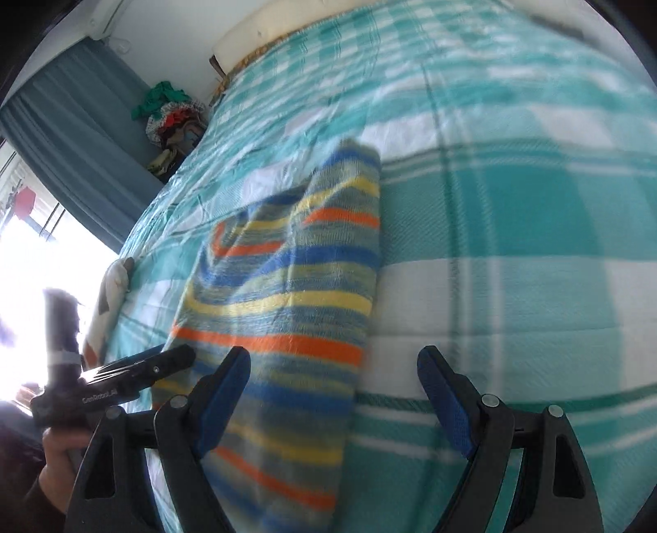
the surface at (290,296) camera distance:
132 millimeters
depth to the surface at (234,277):
191 millimeters
the surface at (359,104) depth value:
285 millimeters
less depth (the surface at (228,271) vs the surface at (303,461)):
the surface at (303,461)
shallower of the surface at (230,162) and the surface at (134,239):
the surface at (230,162)
the surface at (303,461) distance from the surface at (359,104):
382 millimeters
